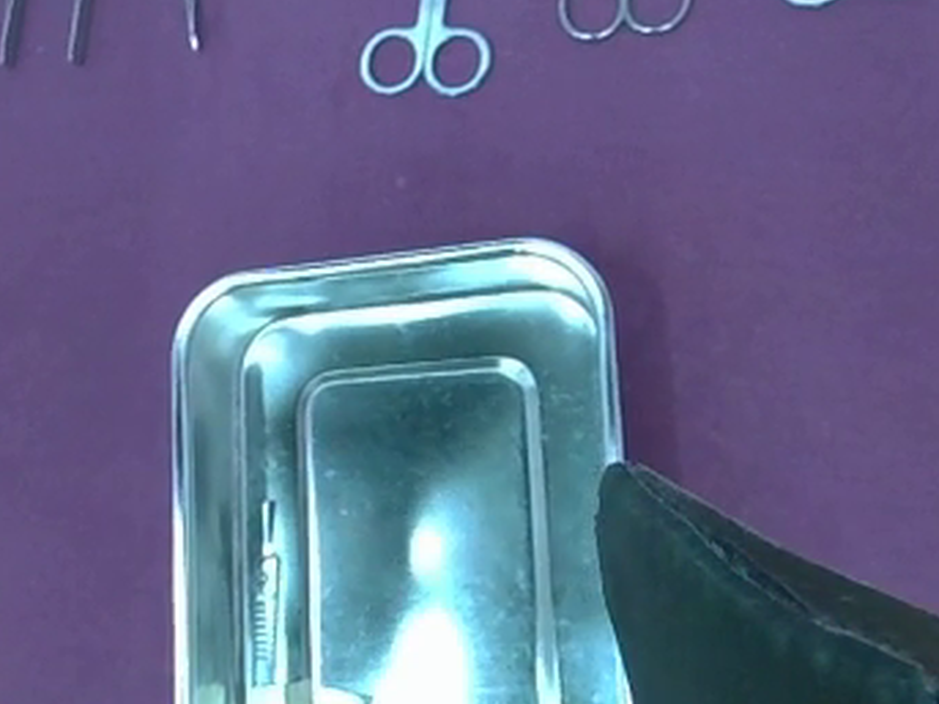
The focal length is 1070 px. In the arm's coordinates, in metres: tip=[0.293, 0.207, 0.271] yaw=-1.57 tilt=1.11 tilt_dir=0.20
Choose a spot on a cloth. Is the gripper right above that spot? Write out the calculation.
Cloth: at (798, 190)
Where the gripper would land: (561, 543)
Offset right in the picture ≈ 0.088 m
Offset up in the picture ≈ 0.120 m
Picture right, in the arm's axes = (cos(yaw), sin(yaw)) = (cos(-1.57), sin(-1.57)) = (0.001, -1.000)
Picture up, in the arm's axes = (-sin(yaw), cos(yaw)) = (1.000, 0.001)
Move = offset right × picture right + offset up × picture up = 0.088 × (0.001, -1.000) + 0.120 × (1.000, 0.001) = (0.120, -0.088) m
Goal = tip + move = (0.293, 0.207) + (0.120, -0.088) = (0.413, 0.119) m
Distance to move = √(0.120² + (-0.088)²) = 0.149 m
Lined up (within 0.02 m)? 0.149 ≥ 0.02, so no
